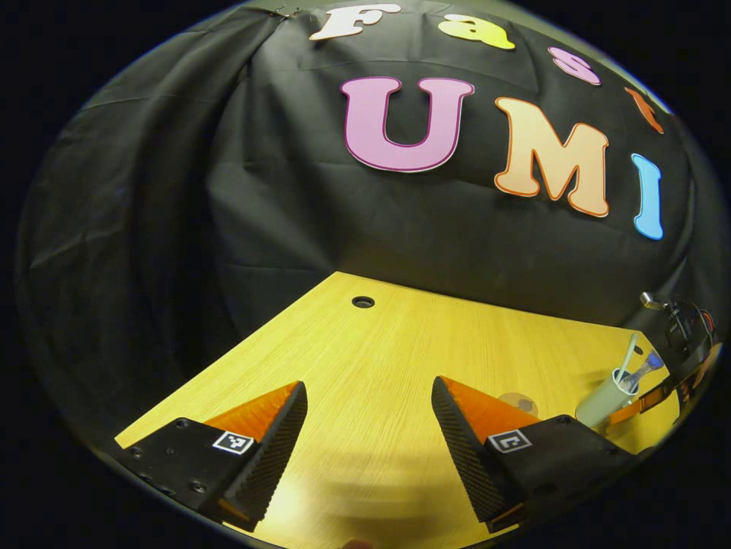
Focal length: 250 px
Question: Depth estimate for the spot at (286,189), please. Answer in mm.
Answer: 635

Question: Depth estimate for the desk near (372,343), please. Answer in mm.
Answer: 451

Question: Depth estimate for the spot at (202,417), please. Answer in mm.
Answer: 221

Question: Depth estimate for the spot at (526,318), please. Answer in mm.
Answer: 571

